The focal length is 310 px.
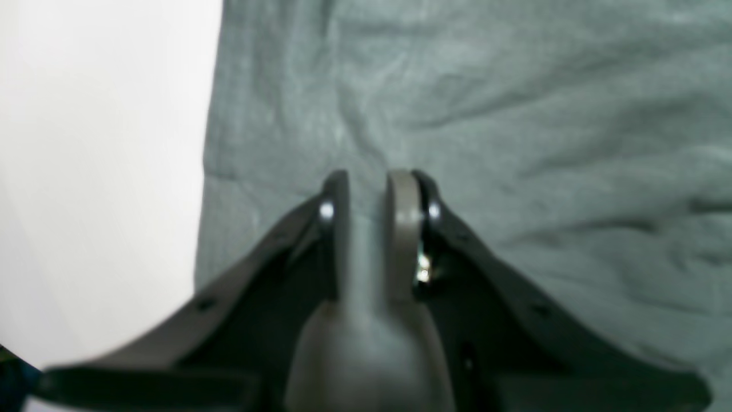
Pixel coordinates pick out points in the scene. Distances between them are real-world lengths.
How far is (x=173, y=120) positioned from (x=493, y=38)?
142mm

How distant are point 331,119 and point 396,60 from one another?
0.04 m

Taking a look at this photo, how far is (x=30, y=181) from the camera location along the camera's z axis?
0.16 metres

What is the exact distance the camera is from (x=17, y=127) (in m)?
0.16

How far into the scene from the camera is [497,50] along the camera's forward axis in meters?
0.12

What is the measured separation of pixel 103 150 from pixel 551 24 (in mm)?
205

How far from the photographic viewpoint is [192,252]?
15.0 centimetres

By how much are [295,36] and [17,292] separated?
0.21m

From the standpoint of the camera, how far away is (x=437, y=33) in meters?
0.12

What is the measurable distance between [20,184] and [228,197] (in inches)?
4.75

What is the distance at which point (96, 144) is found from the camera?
15.0 cm

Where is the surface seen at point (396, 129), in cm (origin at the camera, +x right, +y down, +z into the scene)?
(1.0, -3.4, 13.2)

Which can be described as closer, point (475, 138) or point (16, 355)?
point (475, 138)

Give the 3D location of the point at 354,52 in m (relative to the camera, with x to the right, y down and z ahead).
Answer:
(-0.007, -0.064, 0.127)

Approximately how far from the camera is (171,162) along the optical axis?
0.476 ft

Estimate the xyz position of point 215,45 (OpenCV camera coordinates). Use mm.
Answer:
(-68, -71, 135)

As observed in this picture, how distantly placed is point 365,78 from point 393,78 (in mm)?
11

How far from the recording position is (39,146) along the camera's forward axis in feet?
0.51

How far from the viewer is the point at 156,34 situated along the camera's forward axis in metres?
0.14
